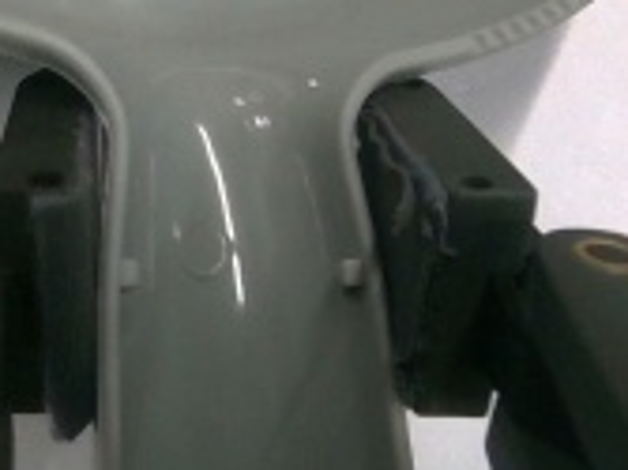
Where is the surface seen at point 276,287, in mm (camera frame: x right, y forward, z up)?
(-4, 88, -6)

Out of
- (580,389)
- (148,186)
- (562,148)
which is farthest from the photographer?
(562,148)

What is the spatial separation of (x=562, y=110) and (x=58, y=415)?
10.6 cm

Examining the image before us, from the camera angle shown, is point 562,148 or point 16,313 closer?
point 16,313

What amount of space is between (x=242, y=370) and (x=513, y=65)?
89 mm

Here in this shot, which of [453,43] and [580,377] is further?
[453,43]

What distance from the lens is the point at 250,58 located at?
10.8cm

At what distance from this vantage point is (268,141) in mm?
97

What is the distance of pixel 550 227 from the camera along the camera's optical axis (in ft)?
0.476

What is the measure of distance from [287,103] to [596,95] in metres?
0.076

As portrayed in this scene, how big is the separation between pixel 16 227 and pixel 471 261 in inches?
1.73

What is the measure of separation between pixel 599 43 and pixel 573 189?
0.030m

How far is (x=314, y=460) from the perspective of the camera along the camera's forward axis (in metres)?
0.082

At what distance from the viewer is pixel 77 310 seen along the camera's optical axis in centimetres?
7.9

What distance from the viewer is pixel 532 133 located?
0.485ft

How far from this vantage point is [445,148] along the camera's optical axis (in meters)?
0.088

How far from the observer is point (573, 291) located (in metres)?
0.076

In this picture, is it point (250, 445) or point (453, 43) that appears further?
point (453, 43)

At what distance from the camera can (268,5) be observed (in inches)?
4.89

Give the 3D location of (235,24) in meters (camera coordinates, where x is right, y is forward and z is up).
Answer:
(-0.012, 0.120, 0.031)

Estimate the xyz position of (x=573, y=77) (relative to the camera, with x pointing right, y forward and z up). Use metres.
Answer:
(0.045, 0.154, 0.028)

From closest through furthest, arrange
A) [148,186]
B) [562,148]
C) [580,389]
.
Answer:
[580,389] < [148,186] < [562,148]
